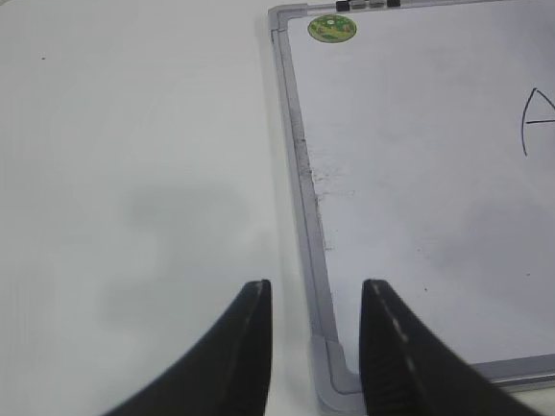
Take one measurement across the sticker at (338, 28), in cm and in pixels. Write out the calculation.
Physical span ≈ 5.4 cm
Edges: (308, 28), (356, 28)
Apparent span = 356 − 308 = 48 px
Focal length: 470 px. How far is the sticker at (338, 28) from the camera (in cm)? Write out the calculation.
Distance from the camera = focal length × physical span ÷ apparent span = 470 × 5.4 ÷ 48 = 52.9 cm
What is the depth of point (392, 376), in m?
0.085
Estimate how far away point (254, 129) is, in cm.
44.3
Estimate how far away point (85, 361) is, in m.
0.310
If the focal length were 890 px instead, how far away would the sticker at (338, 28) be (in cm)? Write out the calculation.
Distance from the camera = focal length × physical span ÷ apparent span = 890 × 5.4 ÷ 48 = 100.1 cm
